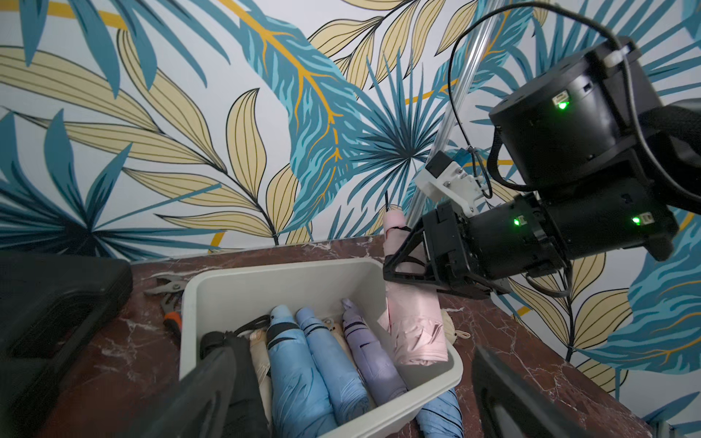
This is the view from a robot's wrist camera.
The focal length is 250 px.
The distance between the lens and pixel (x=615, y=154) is 5.9 in.
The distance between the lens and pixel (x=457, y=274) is 7.6 in.
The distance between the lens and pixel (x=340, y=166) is 27.4 in.
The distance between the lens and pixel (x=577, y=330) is 23.9 in.
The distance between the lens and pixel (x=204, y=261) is 20.7 in.
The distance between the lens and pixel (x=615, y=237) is 6.3 in.
